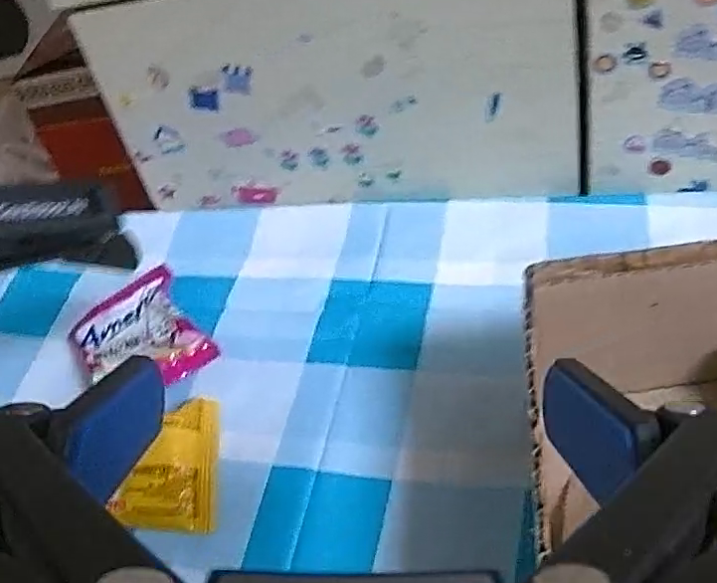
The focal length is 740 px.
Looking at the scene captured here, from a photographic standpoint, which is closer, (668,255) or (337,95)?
(668,255)

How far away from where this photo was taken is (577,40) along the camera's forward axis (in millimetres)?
331

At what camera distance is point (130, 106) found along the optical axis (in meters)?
0.398

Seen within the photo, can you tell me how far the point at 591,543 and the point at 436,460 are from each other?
9.92 inches

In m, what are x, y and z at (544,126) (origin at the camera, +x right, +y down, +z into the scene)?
(0.096, -0.083, 0.368)

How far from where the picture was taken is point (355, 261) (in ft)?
1.303

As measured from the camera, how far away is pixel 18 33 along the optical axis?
0.912 metres

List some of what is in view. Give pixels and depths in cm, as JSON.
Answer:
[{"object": "yellow packet", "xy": [174, 472], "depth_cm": 31.5}, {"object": "cream cabinet", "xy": [462, 64], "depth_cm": 34.7}, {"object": "cardboard box", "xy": [711, 273], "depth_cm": 25.5}]

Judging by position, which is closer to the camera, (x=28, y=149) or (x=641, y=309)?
(x=641, y=309)

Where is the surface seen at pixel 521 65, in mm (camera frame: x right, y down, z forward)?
(79, -108, 342)

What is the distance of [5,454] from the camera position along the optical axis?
0.079 metres

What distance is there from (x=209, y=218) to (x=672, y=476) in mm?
392

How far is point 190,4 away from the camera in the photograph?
34.2cm

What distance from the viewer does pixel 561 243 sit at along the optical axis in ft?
1.234

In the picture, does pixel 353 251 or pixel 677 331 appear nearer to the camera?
pixel 677 331

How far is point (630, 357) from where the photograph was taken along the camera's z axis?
0.286m

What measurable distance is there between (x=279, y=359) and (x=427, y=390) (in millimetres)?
76

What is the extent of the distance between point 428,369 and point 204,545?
0.424 feet
